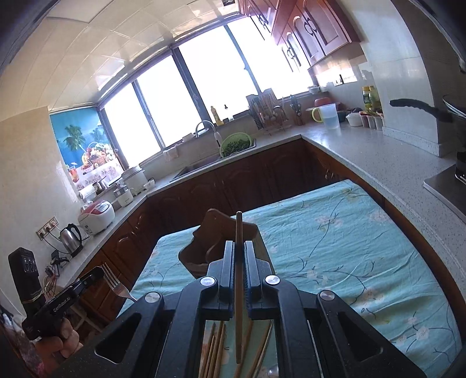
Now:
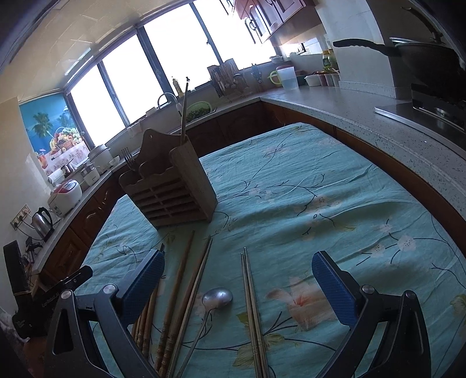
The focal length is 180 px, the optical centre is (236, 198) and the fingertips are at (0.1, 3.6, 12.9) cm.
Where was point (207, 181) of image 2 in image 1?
[267, 257]
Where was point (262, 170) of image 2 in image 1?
[318, 248]
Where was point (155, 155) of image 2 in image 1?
[218, 238]
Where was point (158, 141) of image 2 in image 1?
[221, 223]
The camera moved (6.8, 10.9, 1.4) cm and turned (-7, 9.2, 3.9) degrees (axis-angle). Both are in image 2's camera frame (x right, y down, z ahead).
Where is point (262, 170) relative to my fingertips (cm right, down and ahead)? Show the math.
Same point in image 1: (318, 248)
Lens distortion: too large to triangulate
Depth by eye ≈ 35.8 cm
Right of the camera ≈ 5.3 cm
Down from the camera ≈ -5.7 cm
From the fingertips = (right, down, depth) − fingertips = (5.3, -5.7, 35.8) − (0.1, 3.6, 12.9) = (5.2, -9.3, 22.9) cm
Between the fingers? no
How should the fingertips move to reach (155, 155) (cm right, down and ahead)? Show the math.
Same point in image 1: (218, 238)
Lens distortion: too large to triangulate
Depth by eye ≈ 29.2 cm
Right of the camera ≈ -14.6 cm
Down from the camera ≈ -7.8 cm
From the fingertips = (right, down, depth) − fingertips = (-14.6, -7.8, 29.2) − (0.1, 3.6, 12.9) = (-14.7, -11.4, 16.3) cm
Between the fingers? no
